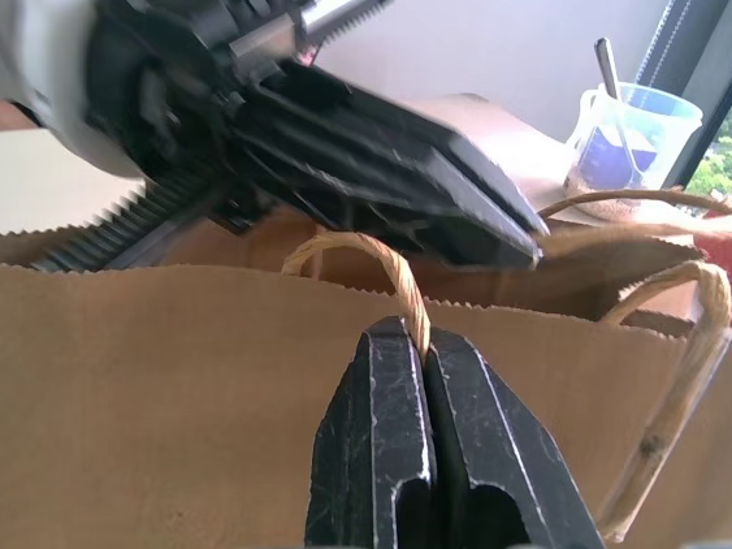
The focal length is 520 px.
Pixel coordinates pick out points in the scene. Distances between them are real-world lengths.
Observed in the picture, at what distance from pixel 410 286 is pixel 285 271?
3.0cm

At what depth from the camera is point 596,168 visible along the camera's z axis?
489 millimetres

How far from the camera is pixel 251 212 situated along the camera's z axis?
0.134 meters

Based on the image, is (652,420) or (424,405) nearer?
(424,405)

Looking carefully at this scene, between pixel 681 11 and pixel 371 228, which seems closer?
pixel 371 228

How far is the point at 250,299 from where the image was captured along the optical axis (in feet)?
0.351

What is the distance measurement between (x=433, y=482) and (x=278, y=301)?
0.057 metres

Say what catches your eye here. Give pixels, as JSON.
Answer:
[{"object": "loop handle", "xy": [372, 259]}]

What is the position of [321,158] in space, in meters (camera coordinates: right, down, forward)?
(-0.009, -0.025, 0.112)

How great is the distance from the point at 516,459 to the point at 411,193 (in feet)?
0.197

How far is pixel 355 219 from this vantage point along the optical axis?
0.115 metres

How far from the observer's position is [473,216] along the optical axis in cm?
11.1

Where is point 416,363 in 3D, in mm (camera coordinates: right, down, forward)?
(8, 13, 76)

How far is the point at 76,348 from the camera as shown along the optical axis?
4.39 inches

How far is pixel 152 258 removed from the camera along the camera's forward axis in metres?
0.122

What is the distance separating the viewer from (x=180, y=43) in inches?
3.99

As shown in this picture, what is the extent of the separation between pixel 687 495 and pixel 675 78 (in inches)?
29.67

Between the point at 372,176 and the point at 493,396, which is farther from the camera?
the point at 372,176
